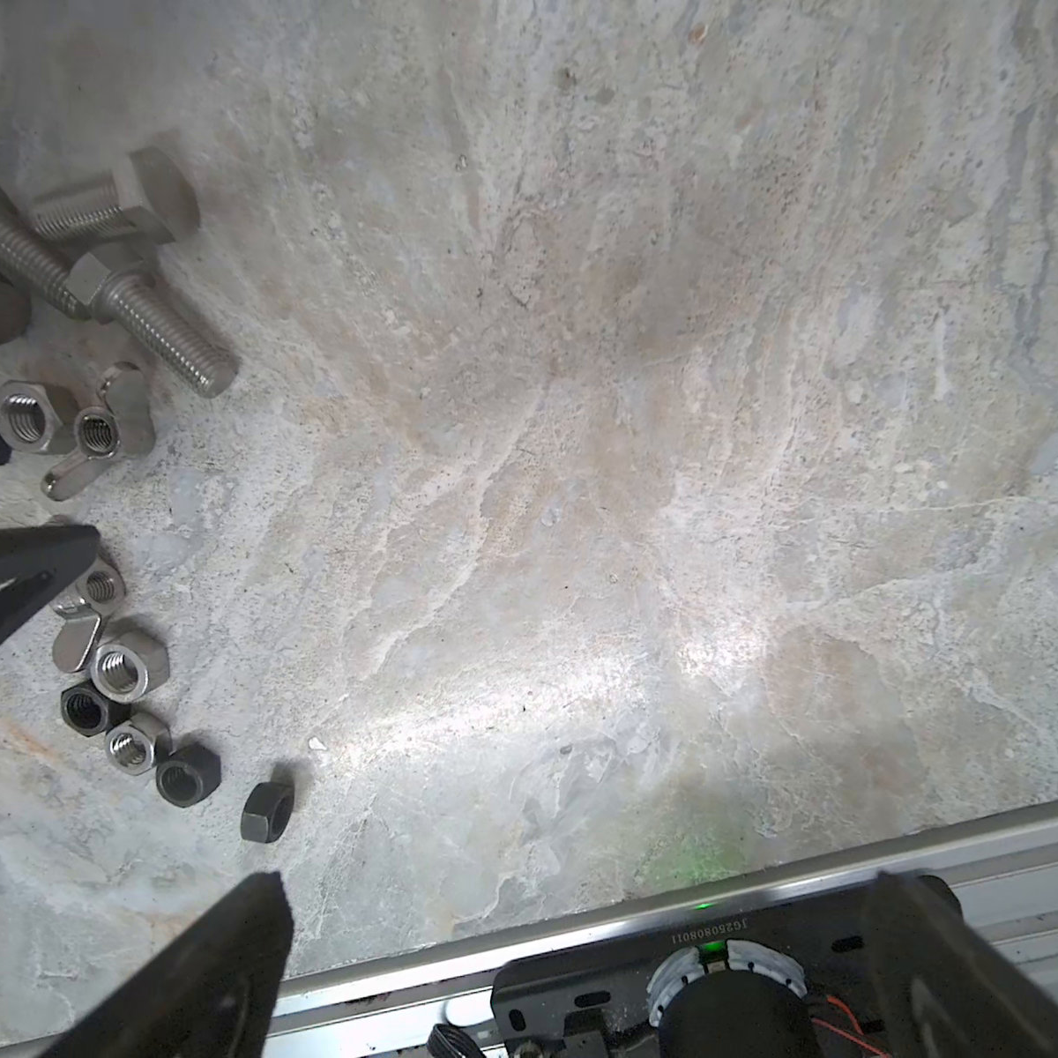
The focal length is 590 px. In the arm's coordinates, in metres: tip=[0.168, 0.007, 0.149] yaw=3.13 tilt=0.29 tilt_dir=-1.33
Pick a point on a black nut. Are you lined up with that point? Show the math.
Black nut: at (264, 817)
Going straight down, the gripper lands at: (593, 635)
Error right in the image ≈ -0.130 m
Error up in the image ≈ -0.068 m
Image right, in the arm's axes = (cos(yaw), sin(yaw)) = (cos(3.13), sin(3.13)) = (-1.000, 0.012)
Image up, in the arm's axes = (-sin(yaw), cos(yaw)) = (-0.012, -1.000)
Move = error right * image right + error up * image up = -0.130 * (-1.000, 0.012) + (-0.068) * (-0.012, -1.000) = (0.131, 0.066) m
Target = tip + move = (0.168, 0.007) + (0.131, 0.066) = (0.299, 0.073) m
Distance to move = sqrt(0.131^2 + 0.066^2) = 0.147 m
Lined up (within 0.02 m)? 0.147 >= 0.02, so no
